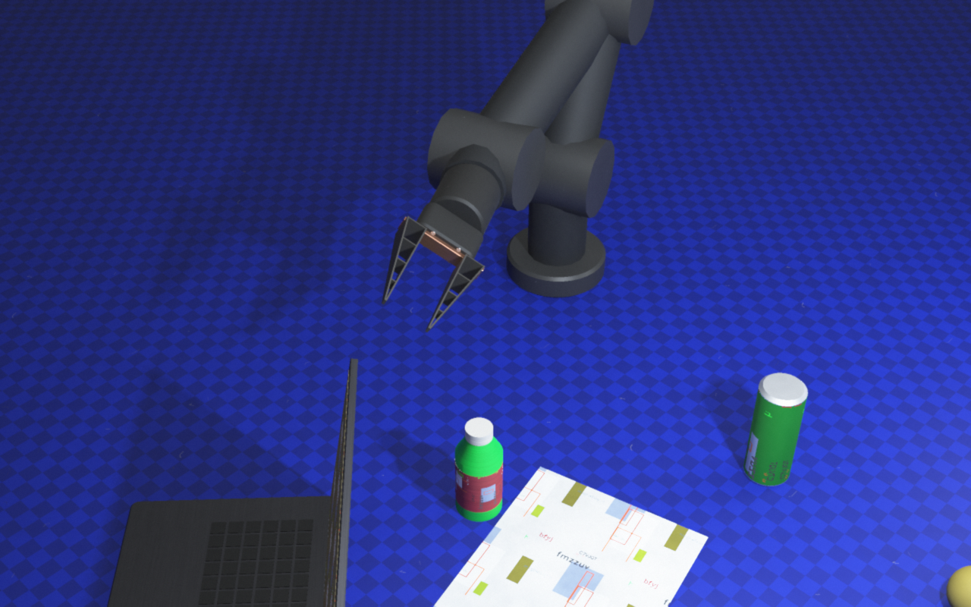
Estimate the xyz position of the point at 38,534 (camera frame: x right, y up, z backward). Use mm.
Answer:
(-492, -254, -1373)

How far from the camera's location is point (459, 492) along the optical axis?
54.27 inches

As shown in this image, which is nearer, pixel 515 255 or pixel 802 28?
pixel 515 255

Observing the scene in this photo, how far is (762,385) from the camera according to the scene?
137.3cm

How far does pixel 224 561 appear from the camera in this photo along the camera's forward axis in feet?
4.365

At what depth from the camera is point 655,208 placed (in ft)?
6.165

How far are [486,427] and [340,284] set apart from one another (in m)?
0.469

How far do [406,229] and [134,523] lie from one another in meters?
0.440

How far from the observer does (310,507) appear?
1.390 meters

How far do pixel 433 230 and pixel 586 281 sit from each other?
1.203 ft

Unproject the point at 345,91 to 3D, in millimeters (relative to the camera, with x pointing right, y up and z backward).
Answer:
(-241, 366, -2154)

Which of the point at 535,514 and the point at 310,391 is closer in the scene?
the point at 535,514

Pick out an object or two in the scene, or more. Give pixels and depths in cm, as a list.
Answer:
- can [774, 429]: 137.5 cm

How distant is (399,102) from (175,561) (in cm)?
102.2

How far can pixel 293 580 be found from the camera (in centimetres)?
131.0

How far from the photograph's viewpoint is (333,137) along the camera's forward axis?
6.673 feet

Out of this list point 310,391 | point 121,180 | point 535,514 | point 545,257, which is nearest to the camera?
point 535,514

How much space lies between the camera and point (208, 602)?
128.7 cm
